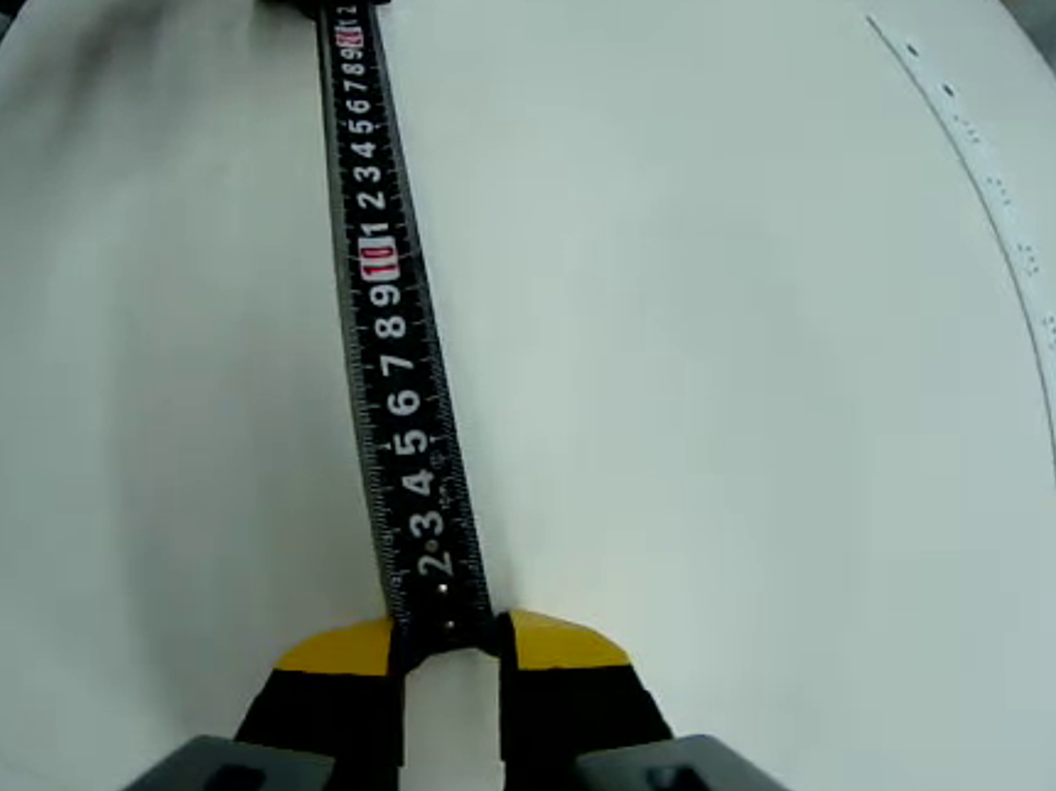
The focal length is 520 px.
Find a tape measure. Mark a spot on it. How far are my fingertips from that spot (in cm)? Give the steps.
Where the fingertips would meet: at (471, 613), depth ≈ 12.5 cm
Tape measure: at (413, 472), depth ≈ 11.7 cm
Forward = object depth - fingertip depth = 11.7 - 12.5 = -0.8 cm
Right of the fingertips ≈ -1.4 cm
Down from the fingertips ≈ -4.0 cm
Distance = √(forward² + right² + down²) = √((-0.8)² + (-1.4)² + (-4.0)²) = 4.3 cm
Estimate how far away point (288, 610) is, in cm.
12.5
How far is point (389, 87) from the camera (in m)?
0.153
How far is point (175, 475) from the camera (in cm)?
13.4
